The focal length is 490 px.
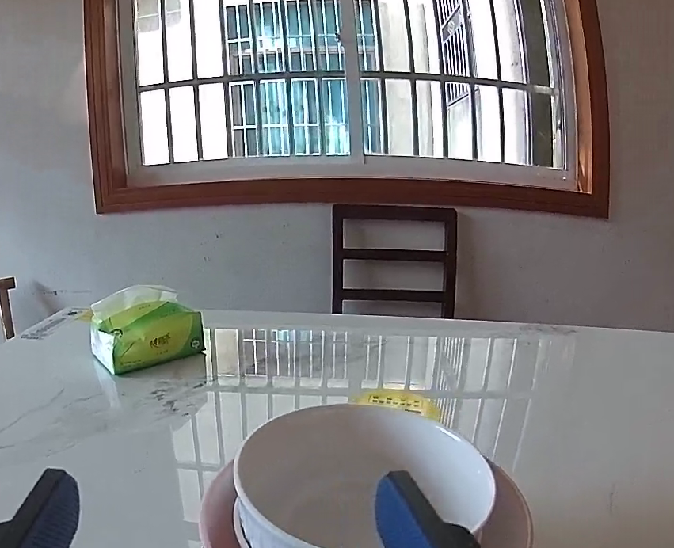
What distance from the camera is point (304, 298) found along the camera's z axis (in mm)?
1402

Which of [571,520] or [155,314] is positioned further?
[155,314]

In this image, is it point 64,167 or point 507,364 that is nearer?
point 507,364

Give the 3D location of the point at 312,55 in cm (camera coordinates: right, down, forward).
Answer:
(-4.8, -71.1, 147.5)

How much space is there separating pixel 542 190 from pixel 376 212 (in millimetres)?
507

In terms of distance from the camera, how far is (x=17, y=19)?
1.222m

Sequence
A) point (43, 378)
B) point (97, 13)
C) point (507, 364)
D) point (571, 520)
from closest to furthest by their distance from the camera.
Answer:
1. point (571, 520)
2. point (43, 378)
3. point (507, 364)
4. point (97, 13)

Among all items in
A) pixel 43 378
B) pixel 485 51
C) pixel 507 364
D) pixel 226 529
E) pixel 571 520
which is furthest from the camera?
pixel 485 51

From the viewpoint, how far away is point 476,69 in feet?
4.811

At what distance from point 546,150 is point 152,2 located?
1399mm

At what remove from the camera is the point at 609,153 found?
1.296m

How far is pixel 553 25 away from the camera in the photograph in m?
1.374

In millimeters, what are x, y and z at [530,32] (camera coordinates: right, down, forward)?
(689, -816, 1411)

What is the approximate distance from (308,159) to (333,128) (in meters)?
0.145

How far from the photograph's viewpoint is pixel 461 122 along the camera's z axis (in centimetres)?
149.8

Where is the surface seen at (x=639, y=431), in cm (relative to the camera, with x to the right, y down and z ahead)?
(34.9, 15.3, 44.6)

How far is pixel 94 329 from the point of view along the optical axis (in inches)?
22.50

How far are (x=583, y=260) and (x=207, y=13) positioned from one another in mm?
1425

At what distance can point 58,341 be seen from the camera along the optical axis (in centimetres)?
66.5

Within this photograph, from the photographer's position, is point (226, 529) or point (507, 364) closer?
point (226, 529)

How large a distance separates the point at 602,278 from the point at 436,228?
577mm

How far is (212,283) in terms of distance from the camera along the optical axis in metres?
1.397

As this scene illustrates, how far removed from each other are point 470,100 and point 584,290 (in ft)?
2.240
